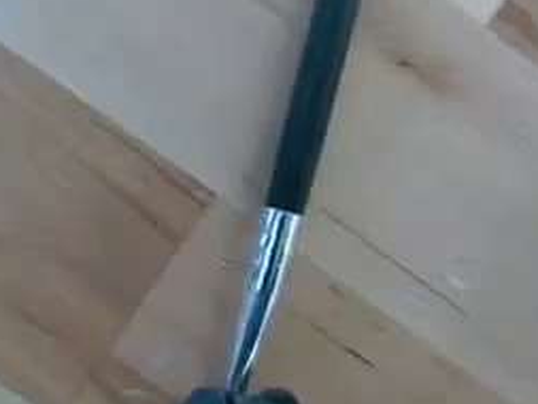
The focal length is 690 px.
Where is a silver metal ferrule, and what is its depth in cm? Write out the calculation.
Pixel: (277, 237)
Opposite edges: (244, 392), (282, 211)
Span in pixels = sqrt((282 - 244)^2 + (392 - 211)^2) = 185 px
Actual span: about 2.4 cm
Depth = focal length * actual span / span in pixels = 690 * 2.4 / 185 = 9.0 cm
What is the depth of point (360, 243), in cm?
9.0
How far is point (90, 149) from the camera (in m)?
0.086
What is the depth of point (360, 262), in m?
0.090
